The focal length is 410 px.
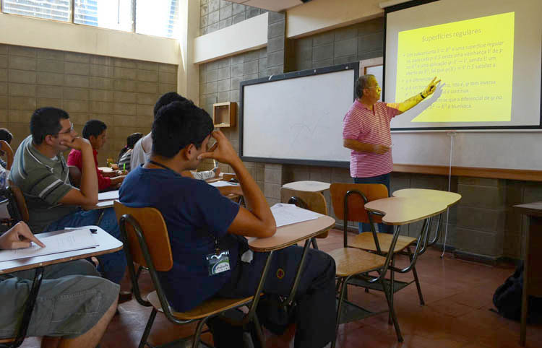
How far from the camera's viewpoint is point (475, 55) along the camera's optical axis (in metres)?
3.55

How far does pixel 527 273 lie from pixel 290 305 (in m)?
1.25

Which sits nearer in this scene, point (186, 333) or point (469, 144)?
point (186, 333)

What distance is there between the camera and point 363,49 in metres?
4.71

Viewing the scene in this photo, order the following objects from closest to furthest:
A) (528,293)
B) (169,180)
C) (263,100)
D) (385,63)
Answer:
1. (169,180)
2. (528,293)
3. (385,63)
4. (263,100)

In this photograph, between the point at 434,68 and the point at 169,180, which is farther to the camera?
the point at 434,68

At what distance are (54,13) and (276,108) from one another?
420cm

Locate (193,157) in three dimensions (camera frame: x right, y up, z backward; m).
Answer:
(-0.27, 0.06, -1.45)

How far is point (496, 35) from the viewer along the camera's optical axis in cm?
344

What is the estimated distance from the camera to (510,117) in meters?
3.40

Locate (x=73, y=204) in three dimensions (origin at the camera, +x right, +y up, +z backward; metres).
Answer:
(-1.06, -0.16, -2.21)

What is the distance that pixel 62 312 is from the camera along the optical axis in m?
1.29

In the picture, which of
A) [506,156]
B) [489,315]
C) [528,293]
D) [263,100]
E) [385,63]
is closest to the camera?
[528,293]

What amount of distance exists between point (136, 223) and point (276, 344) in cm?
110

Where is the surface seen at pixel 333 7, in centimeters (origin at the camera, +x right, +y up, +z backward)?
(74, 197, -489)

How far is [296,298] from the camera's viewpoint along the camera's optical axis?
162cm

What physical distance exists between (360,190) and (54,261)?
1.61 meters

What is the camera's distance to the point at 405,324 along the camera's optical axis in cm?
233

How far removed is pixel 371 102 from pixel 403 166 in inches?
44.6

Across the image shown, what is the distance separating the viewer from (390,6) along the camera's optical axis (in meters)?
4.18

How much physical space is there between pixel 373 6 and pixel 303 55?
1.27 meters

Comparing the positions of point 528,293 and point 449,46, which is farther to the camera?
point 449,46

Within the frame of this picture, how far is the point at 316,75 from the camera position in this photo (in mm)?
5078
